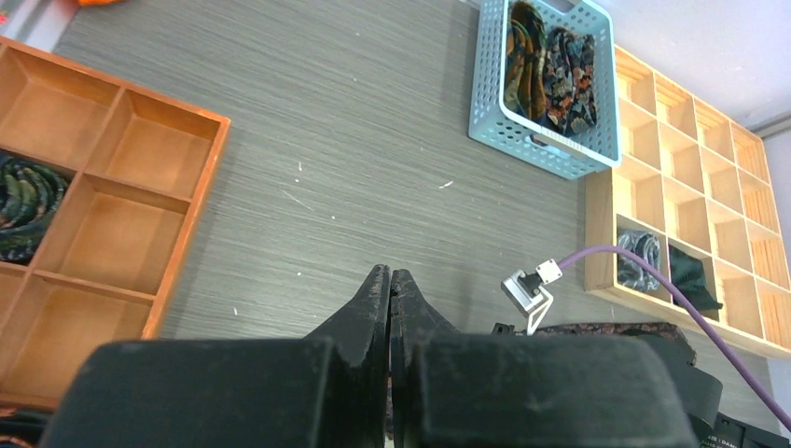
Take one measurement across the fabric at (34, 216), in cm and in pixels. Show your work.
Real size ~ 7.0 cm
Endpoints: (34, 163), (34, 253)
Size in pixels = 253 - 163 = 90 px
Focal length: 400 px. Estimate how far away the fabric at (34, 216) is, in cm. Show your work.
Depth = focal length * real size / size in pixels = 400 * 7.0 / 90 = 31.1 cm
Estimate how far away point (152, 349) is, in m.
0.034
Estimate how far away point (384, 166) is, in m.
0.488
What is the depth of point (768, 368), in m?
0.698
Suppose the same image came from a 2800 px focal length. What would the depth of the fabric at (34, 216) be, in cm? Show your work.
Depth = focal length * real size / size in pixels = 2800 * 7.0 / 90 = 217.8 cm
